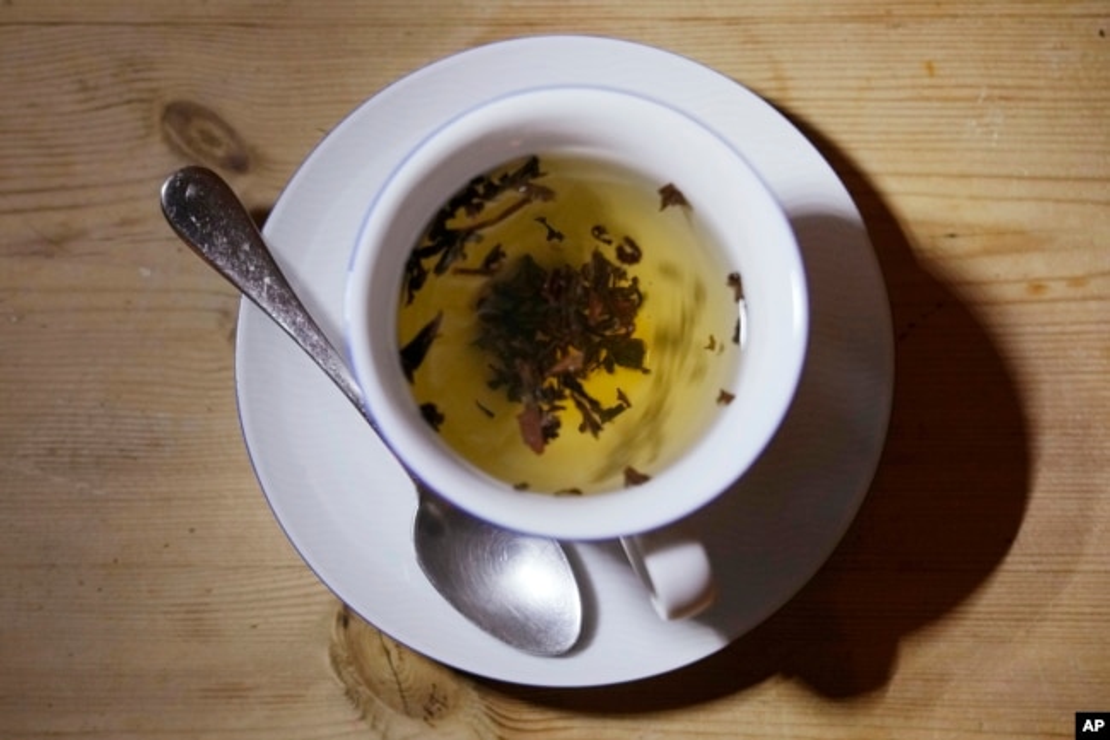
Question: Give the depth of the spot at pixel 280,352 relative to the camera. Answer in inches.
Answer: 15.7 inches.

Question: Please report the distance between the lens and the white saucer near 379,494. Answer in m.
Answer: About 0.401 meters.

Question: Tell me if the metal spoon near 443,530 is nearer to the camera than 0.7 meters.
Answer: Yes

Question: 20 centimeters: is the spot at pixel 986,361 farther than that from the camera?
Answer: Yes

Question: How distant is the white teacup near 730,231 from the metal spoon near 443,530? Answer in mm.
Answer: Looks like 95 millimeters.

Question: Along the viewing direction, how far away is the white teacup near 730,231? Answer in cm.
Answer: Its depth is about 36.4 centimeters.

